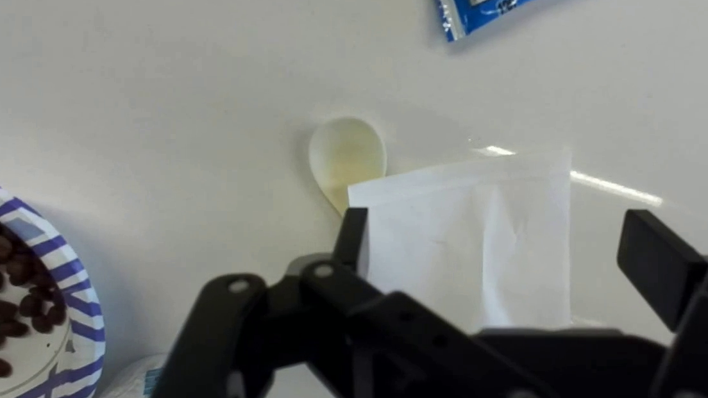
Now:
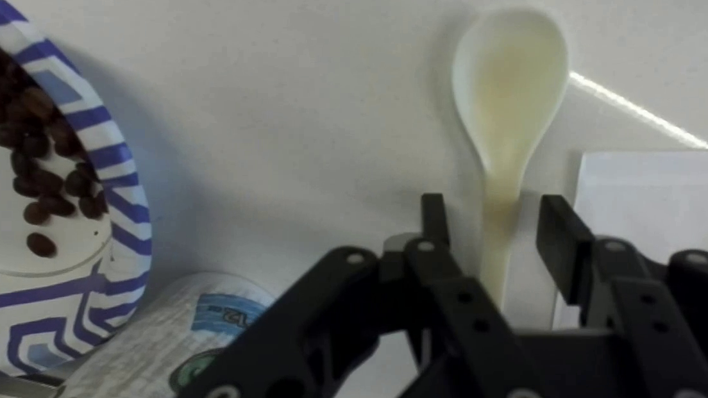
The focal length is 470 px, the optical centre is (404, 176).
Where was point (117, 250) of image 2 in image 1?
[77, 341]
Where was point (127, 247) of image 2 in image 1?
[85, 337]
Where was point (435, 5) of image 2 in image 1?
[289, 124]
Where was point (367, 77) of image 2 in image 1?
[252, 178]
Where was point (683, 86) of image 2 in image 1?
[461, 145]
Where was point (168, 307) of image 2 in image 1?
[122, 384]
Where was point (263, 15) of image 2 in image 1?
[169, 151]
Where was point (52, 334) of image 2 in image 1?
out of view
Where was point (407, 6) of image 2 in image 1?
[270, 127]
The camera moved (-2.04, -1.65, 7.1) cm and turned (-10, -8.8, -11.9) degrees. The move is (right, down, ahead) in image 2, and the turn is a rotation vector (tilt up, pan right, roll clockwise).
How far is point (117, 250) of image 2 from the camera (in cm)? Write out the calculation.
Match in image 1: (77, 341)
Lens distortion: small
With the camera's turn undone = (77, 341) rotated by (10, 8.8, 11.9) degrees = (167, 189)
Parallax in y = 189 − 250 = -61 px
Pixels from centre = 189 − 176 = 13 px
Depth = (focal length × move down − pixels from centre × move ahead) / parallax = (470 × (-1.65) − 13 × 7.1) / (-61) = (-775.5 − 92.3) / (-61) = -867.8 / (-61) = 14.2 cm
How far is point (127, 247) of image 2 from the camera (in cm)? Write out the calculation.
Match in image 1: (85, 337)
Lens distortion: small
With the camera's turn undone = (85, 337) rotated by (10, 8.8, 11.9) degrees = (174, 187)
Parallax in y = 187 − 247 = -60 px
Pixels from centre = 187 − 176 = 11 px
Depth = (focal length × move down − pixels from centre × move ahead) / parallax = (470 × (-1.65) − 11 × 7.1) / (-60) = (-775.5 − 78.1) / (-60) = -853.6 / (-60) = 14.2 cm
